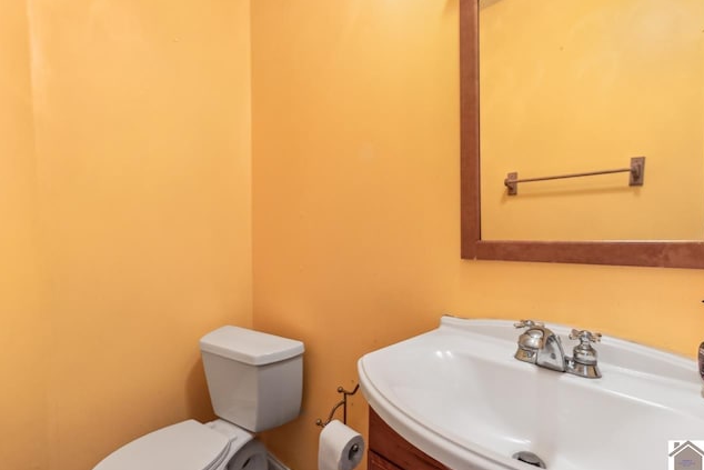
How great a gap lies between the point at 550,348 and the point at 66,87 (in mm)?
1674

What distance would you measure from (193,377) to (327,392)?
637mm

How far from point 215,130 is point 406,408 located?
1.47 m

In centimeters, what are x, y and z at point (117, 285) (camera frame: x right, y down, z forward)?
(-90, 19, 137)

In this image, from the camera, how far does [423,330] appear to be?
3.42 ft

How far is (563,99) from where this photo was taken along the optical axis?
2.70 ft

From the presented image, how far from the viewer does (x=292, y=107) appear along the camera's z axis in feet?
4.84

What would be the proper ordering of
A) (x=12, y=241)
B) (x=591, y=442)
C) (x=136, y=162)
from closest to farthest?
1. (x=591, y=442)
2. (x=12, y=241)
3. (x=136, y=162)

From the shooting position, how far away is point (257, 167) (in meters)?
1.69

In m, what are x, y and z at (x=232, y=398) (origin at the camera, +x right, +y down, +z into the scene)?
(-0.45, 0.62, 1.36)

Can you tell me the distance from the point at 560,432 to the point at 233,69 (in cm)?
178

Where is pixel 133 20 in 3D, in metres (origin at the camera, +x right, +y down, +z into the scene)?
(-0.85, -0.83, 1.39)

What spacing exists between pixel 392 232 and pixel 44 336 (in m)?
1.25

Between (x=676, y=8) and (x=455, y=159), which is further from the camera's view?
(x=455, y=159)

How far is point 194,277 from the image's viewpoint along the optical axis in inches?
61.6

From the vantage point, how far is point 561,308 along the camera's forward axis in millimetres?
807

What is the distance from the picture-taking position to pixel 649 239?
695mm

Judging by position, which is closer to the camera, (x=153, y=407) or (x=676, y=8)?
(x=676, y=8)

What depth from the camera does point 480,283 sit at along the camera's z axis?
932 mm

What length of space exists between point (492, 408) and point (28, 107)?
5.44ft

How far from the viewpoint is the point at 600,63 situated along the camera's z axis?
30.3 inches

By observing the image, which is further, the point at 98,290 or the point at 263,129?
the point at 263,129

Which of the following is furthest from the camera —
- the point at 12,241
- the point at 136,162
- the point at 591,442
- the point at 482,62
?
the point at 136,162
